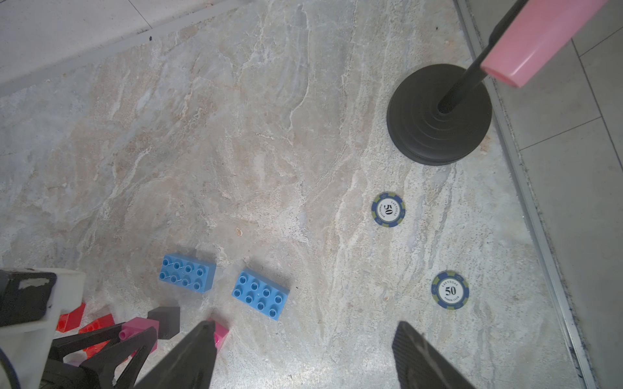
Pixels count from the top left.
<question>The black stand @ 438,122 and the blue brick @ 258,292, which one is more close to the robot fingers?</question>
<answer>blue brick</answer>
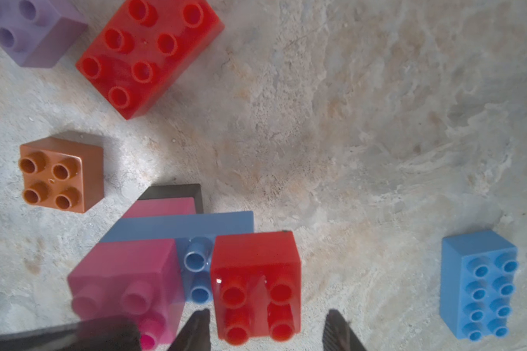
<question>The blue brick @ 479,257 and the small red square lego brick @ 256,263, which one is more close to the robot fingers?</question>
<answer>small red square lego brick</answer>
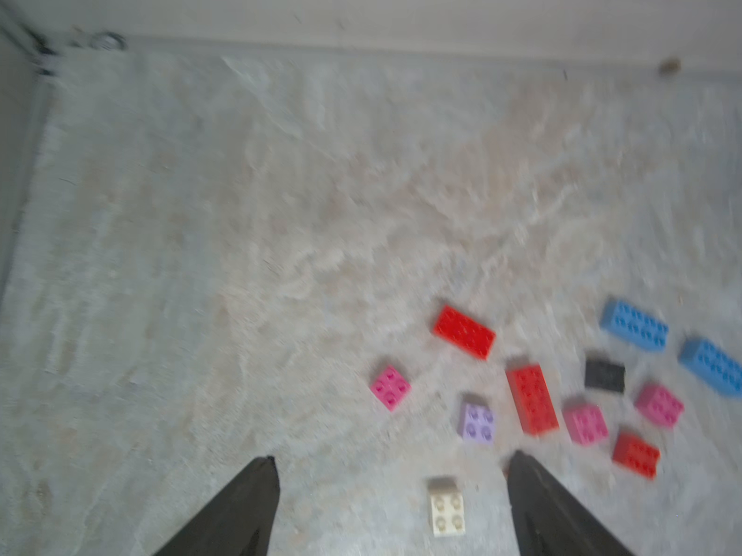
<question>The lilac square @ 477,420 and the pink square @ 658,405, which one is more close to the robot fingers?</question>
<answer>lilac square</answer>
